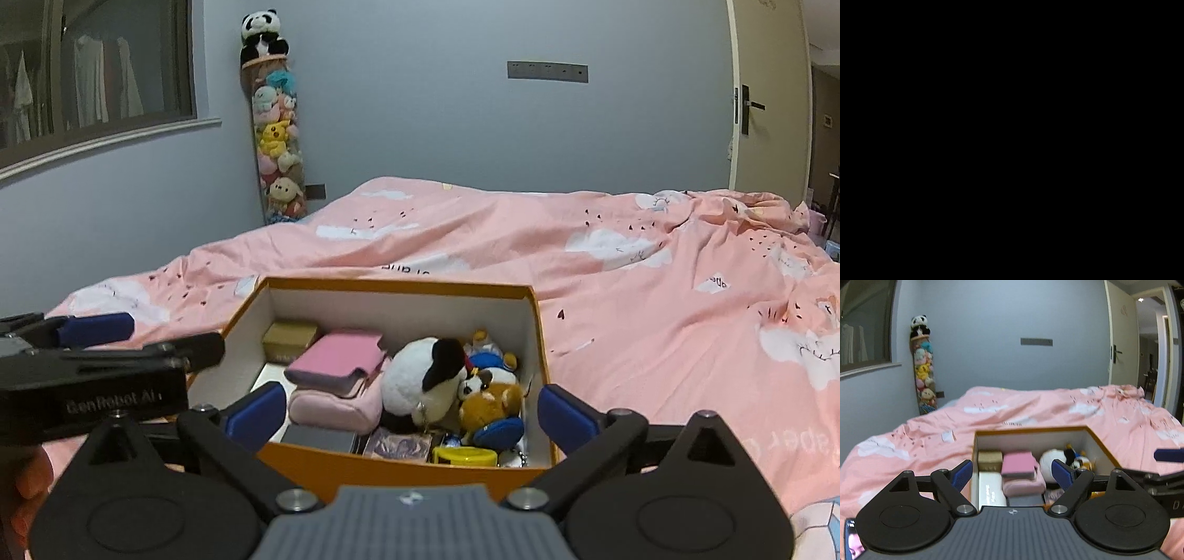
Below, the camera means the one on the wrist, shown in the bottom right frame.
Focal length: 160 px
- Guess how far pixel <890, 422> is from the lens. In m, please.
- 1.346 meters
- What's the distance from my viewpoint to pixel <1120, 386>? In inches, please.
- 44.3 inches
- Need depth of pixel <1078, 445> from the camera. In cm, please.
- 43.9 centimeters
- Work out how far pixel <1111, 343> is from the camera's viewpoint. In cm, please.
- 164.3 centimeters
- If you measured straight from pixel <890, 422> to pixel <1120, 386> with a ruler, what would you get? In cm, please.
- 224.9 centimeters
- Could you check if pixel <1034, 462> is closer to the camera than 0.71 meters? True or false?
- true
